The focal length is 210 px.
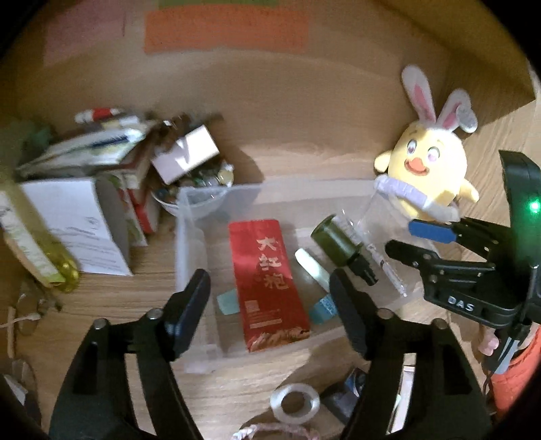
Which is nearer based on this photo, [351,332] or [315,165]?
[351,332]

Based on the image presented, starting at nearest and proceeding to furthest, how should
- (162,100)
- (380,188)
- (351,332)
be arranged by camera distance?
(351,332)
(162,100)
(380,188)

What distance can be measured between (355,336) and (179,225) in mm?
150

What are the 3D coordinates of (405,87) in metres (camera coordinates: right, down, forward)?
(0.240, -0.235, 0.255)

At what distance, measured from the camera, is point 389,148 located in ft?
1.19

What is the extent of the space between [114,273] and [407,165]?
0.46 m

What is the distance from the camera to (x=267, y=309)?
16.5 cm

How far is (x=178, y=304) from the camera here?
0.259ft

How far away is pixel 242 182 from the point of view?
0.34 m

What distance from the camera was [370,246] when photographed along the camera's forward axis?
256 millimetres

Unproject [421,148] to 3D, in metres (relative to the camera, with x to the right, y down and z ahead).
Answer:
(0.247, -0.115, 0.259)

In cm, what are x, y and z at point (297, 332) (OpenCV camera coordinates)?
(2.3, 9.5, 15.6)

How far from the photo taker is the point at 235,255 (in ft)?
0.65

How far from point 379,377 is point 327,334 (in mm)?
79

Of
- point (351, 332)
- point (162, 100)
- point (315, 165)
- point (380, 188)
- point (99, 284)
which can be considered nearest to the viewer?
point (351, 332)

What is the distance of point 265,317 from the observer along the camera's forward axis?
159mm

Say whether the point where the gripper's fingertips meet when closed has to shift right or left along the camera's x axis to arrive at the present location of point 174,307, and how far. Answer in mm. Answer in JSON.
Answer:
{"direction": "left", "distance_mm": 41}

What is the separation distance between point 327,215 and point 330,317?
5.82 inches

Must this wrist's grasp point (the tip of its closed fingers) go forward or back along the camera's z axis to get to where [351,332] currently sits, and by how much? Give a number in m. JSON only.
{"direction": "back", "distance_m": 0.054}

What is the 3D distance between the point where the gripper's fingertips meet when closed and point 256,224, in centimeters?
9.7

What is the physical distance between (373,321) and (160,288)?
8.28 inches

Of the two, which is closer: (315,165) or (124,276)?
(124,276)

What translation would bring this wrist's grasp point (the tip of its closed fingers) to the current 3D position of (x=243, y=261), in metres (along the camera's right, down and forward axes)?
(-0.025, 0.005, 0.067)

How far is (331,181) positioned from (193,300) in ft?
0.67

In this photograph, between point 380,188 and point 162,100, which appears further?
point 380,188

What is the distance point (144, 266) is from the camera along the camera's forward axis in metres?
0.21

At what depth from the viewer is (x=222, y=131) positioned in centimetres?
27.2
